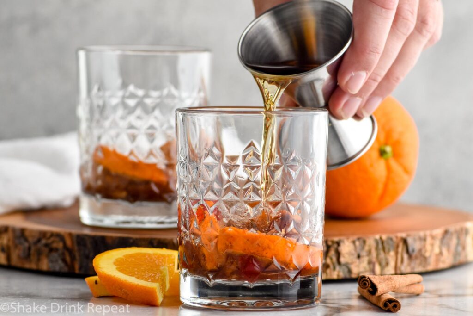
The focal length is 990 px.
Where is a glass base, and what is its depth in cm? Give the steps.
Location: (250, 294)
Opposite edges: (181, 294), (319, 294)
Size in the image = 319 - 181 = 138 px
Real size ≈ 6.9 cm
Distance from the camera = focal length × real size / size in the image = 990 × 6.9 / 138 = 49.5 cm
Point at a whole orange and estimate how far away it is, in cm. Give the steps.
Location: (376, 166)
Opposite edges: (342, 217), (410, 116)
Size in the image = √((410 - 342)² + (217 - 116)²) = 122 px
Real size ≈ 8.2 cm
Distance from the camera = focal length × real size / size in the image = 990 × 8.2 / 122 = 66.5 cm
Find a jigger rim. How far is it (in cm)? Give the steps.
Location: (360, 151)
Opposite edges: (328, 170), (377, 123)
Size in the image = √((377 - 328)² + (170 - 123)²) = 68 px
Real size ≈ 4.0 cm
Distance from the camera = focal length × real size / size in the image = 990 × 4.0 / 68 = 58.2 cm
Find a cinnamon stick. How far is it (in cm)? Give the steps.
Location: (390, 283)
Opposite edges: (358, 283), (422, 285)
Size in the image = √((422 - 358)² + (285 - 283)²) = 64 px
Real size ≈ 3.6 cm
Distance from the camera = focal length × real size / size in the image = 990 × 3.6 / 64 = 55.7 cm
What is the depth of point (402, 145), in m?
0.670
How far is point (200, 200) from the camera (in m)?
0.506
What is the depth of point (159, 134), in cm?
65.0
